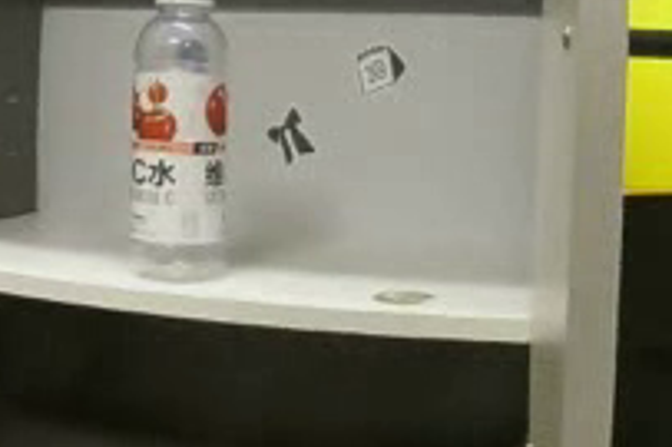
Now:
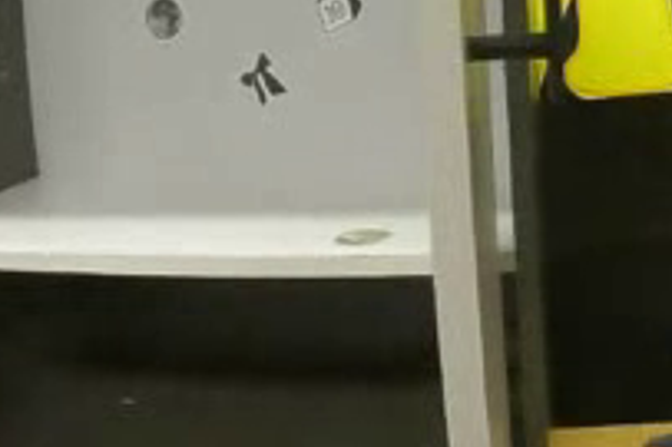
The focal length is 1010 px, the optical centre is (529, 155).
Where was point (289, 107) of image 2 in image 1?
[316, 167]
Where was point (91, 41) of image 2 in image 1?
[109, 75]
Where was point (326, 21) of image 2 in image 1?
[365, 80]
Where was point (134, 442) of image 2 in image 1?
out of view
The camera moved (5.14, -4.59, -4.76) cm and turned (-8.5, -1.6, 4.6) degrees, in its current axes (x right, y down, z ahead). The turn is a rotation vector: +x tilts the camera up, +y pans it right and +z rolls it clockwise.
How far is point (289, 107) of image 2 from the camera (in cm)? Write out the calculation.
Match in image 1: (316, 167)
Lens distortion: too large to triangulate
Depth ≈ 84.5 cm
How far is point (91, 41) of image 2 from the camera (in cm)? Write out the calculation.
Match in image 1: (109, 75)
Lens distortion: too large to triangulate
Depth ≈ 83.9 cm
